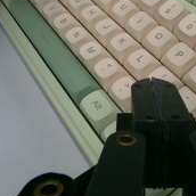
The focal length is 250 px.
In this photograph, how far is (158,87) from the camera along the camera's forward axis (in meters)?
0.098

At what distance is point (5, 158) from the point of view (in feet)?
0.574

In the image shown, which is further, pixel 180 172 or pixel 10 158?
pixel 10 158

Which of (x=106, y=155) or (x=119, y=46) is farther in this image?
(x=119, y=46)

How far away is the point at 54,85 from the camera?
0.164 m

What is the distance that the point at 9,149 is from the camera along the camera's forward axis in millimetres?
177

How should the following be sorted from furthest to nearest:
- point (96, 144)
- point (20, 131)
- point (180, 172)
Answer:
point (20, 131) → point (96, 144) → point (180, 172)

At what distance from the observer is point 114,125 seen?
0.437 ft

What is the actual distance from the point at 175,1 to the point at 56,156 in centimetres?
12.7

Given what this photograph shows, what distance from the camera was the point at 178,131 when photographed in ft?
0.248

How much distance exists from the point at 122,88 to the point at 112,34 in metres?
0.043

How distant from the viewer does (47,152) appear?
16.8 cm

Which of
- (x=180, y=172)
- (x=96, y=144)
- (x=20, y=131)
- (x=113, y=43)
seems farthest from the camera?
(x=20, y=131)

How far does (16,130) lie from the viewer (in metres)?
0.183

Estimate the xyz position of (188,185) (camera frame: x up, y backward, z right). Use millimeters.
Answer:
(-25, -70, 26)

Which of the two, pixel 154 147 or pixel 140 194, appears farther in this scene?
pixel 154 147

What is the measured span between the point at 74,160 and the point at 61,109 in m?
0.033

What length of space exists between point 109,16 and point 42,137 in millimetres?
97

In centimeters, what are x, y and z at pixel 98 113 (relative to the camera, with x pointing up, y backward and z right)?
(-0.8, -13.9, 0.1)

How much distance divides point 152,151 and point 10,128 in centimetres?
13.3

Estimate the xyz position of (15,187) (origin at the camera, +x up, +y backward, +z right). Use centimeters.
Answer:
(-5.5, -16.3, -5.0)

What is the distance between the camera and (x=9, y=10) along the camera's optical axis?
21.1 cm
